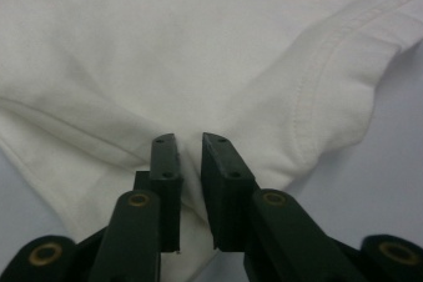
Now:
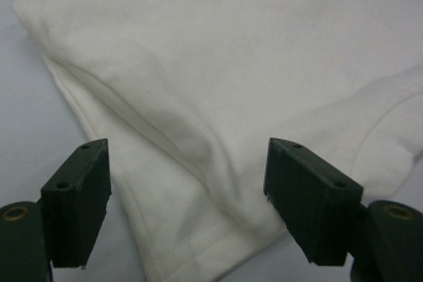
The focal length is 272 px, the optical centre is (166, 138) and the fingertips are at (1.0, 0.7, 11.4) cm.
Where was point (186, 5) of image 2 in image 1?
out of view
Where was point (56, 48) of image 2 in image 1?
out of view
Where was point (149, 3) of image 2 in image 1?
out of view
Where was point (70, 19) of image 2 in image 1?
out of view
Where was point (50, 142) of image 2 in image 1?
out of view
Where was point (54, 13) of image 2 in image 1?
out of view
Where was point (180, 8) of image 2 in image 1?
out of view
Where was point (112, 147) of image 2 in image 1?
[46, 174]
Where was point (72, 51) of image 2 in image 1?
out of view
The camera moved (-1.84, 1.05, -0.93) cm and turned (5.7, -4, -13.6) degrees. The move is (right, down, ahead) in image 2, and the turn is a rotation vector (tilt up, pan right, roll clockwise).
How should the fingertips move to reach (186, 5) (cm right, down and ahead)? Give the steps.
Match in image 1: out of view, so can't triangulate
Depth by eye: about 16.6 cm
Right of the camera = (x - centre x) * depth / focal length = (186 - 166) * 16.6 / 272 = 1.2 cm
Down from the camera = (y - centre y) * depth / focal length = (5 - 138) * 16.6 / 272 = -8.1 cm
Offset = (right, down, depth) - fingertips = (1.2, -8.1, 16.6) - (1.0, 0.7, 11.4) = (0.2, -8.8, 5.2) cm
Between the fingers? no
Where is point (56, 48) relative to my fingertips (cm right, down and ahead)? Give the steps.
Match in image 1: out of view, so can't triangulate
Depth by eye: about 12.2 cm
Right of the camera = (x - centre x) * depth / focal length = (56 - 166) * 12.2 / 272 = -4.9 cm
Down from the camera = (y - centre y) * depth / focal length = (48 - 138) * 12.2 / 272 = -4.0 cm
Offset = (right, down, depth) - fingertips = (-4.9, -4.0, 12.2) - (1.0, 0.7, 11.4) = (-5.9, -4.7, 0.8) cm
Between the fingers? no
